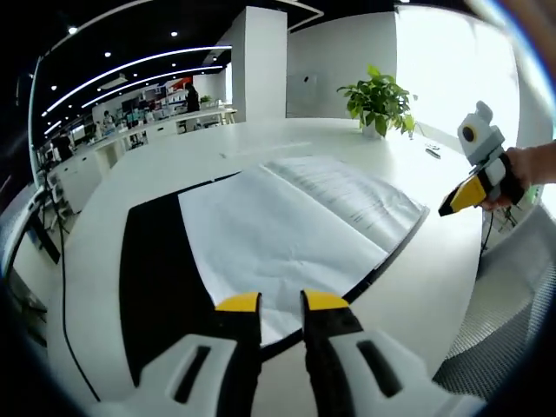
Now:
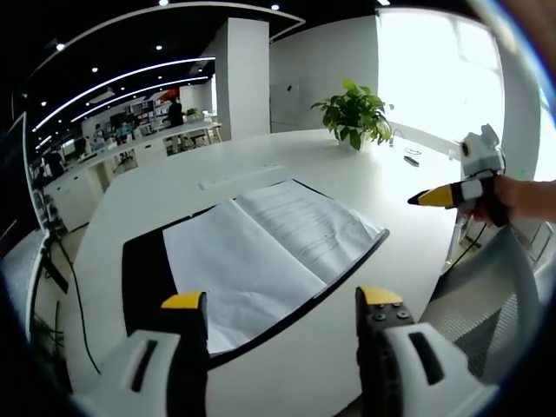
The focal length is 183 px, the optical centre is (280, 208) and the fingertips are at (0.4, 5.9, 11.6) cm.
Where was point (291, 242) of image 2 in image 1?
[339, 208]
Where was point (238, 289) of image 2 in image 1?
[282, 258]
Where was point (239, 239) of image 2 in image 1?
[276, 202]
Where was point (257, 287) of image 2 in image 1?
[308, 255]
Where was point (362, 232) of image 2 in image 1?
[409, 204]
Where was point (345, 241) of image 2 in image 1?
[395, 211]
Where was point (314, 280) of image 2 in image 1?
[374, 247]
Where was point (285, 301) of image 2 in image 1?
[347, 271]
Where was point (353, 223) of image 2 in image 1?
[398, 196]
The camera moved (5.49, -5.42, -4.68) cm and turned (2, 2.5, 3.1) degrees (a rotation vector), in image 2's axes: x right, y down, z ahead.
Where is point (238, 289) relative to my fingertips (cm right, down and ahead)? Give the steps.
Match in image 1: (282, 258)
Lens distortion: too large to triangulate
Depth by eye ≈ 23.2 cm
Right of the camera ≈ -5.8 cm
Down from the camera ≈ 11.3 cm
Offset = (right, down, depth) − fingertips = (-5.8, 11.3, 23.2) − (0.4, 5.9, 11.6) = (-6.2, 5.4, 11.6) cm
Between the fingers? no
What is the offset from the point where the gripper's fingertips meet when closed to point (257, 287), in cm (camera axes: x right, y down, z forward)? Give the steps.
Match in image 1: (308, 255)
Lens distortion: small
Without the rotation = (308, 255) rotated by (-2, -2.5, -3.1) degrees = (303, 260)
Parallax in x = 303 − 257 = 46 px
Pixels from centre = 303 − 280 = 23 px
Depth = (focal length × move right − pixels from centre × move ahead) / parallax = (183 × 5.49 − 23 × (-4.68)) / 46 = (1004.67 − (-107.64)) / 46 = 1112.31 / 46 = 24.2 cm
Right of the camera ≈ -3.2 cm
Down from the camera ≈ 11.3 cm
Offset = (right, down, depth) − fingertips = (-3.2, 11.3, 24.2) − (0.4, 5.9, 11.6) = (-3.6, 5.4, 12.6) cm
Between the fingers? no
